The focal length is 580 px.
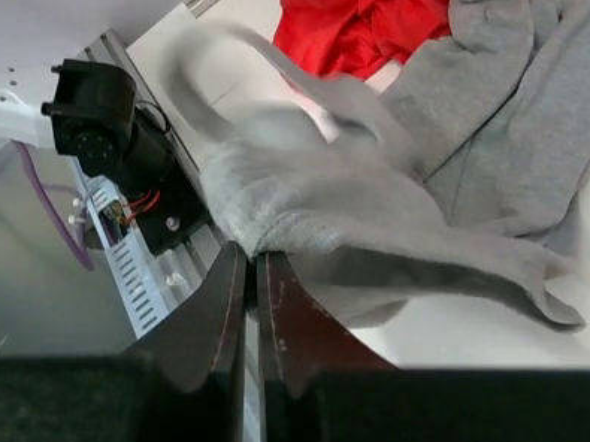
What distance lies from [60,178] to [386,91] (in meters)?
0.410

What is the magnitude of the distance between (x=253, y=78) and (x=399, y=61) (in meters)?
0.166

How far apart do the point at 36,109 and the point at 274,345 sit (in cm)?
46.3

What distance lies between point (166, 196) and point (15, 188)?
274 millimetres

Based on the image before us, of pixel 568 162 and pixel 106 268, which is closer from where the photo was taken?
pixel 568 162

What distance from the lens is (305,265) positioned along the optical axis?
15.2 cm

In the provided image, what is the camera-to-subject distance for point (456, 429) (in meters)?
0.033

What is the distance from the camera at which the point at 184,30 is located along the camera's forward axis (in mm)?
728

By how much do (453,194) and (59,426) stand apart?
1.474 feet

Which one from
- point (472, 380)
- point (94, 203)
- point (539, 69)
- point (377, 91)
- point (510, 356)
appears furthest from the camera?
point (94, 203)

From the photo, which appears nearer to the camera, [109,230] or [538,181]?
[538,181]

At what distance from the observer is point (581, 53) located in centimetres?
46.1

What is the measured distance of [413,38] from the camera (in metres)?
0.522

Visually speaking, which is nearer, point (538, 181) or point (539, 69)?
point (538, 181)

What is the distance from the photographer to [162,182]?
1.942ft

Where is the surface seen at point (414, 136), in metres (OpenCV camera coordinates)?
(0.098, -0.070, 0.484)

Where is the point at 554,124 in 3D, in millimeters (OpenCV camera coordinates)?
(199, -74, 455)

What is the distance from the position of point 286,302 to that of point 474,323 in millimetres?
342

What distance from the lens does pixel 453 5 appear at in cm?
52.3

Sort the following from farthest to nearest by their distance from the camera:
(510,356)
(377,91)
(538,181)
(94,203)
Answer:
(94,203) → (377,91) → (538,181) → (510,356)

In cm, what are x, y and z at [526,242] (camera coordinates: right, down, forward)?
(15.4, 1.4, 39.9)

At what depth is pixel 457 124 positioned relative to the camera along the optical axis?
476 mm

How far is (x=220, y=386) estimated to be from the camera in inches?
2.47
